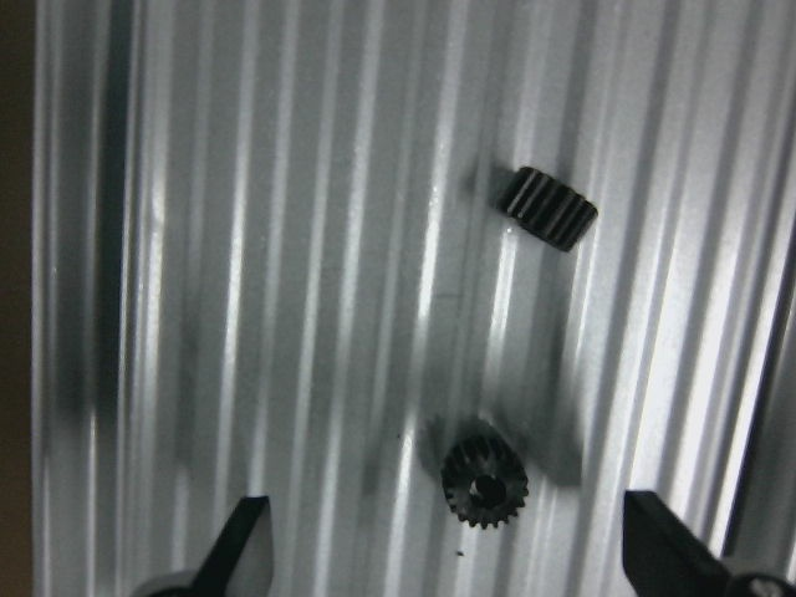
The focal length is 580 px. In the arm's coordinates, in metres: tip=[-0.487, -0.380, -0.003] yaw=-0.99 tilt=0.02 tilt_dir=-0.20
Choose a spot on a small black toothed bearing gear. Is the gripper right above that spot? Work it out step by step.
Small black toothed bearing gear: at (485, 479)
Spot straight below the gripper: (442, 506)
Offset right in the picture ~ 0.010 m
Offset up in the picture ~ 0.011 m
Picture right, in the arm's axes = (cos(yaw), sin(yaw)) = (cos(-0.99), sin(-0.99)) = (0.549, -0.836)
Picture up, in the arm's axes = (-sin(yaw), cos(yaw)) = (0.836, 0.549)
Move = offset right * picture right + offset up * picture up = 0.010 * (0.549, -0.836) + 0.011 * (0.836, 0.549) = (0.015, -0.002) m
New position = tip + move = (-0.487, -0.380) + (0.015, -0.002) = (-0.472, -0.382) m
Distance to move = sqrt(0.015**2 + (-0.002)**2) = 0.015 m
Lined up (within 0.02 m)? 0.015 < 0.02, so yes
